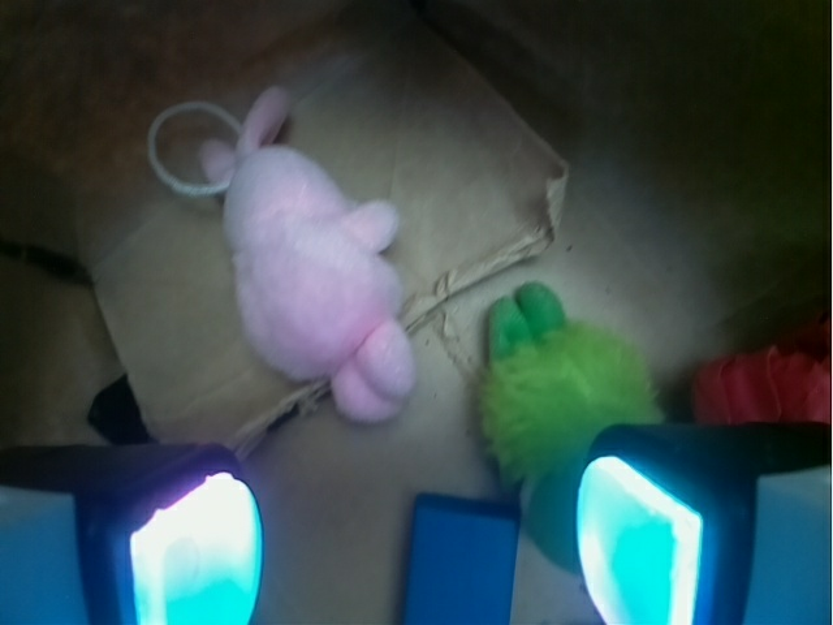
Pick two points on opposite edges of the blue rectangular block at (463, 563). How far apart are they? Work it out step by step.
Actual size ≈ 2.7 cm
Opposite edges: (410, 558), (514, 568)
Size in the image = sqrt((514 - 410)^2 + (568 - 558)^2) = 104 px
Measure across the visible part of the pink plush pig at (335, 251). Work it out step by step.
Actual size ≈ 4.1 cm
Opposite edges: (236, 277), (394, 236)
Size in the image = sqrt((394 - 236)^2 + (277 - 236)^2) = 163 px
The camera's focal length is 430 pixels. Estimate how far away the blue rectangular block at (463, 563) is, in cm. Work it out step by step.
Distance from the camera = focal length * actual size / size in the image = 430 * 2.7 / 104 = 11.2 cm
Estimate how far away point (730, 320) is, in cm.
11.4
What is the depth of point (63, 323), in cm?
13.2
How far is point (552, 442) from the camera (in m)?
0.09
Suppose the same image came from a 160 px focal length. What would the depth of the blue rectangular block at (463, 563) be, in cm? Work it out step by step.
Distance from the camera = focal length * actual size / size in the image = 160 * 2.7 / 104 = 4.2 cm
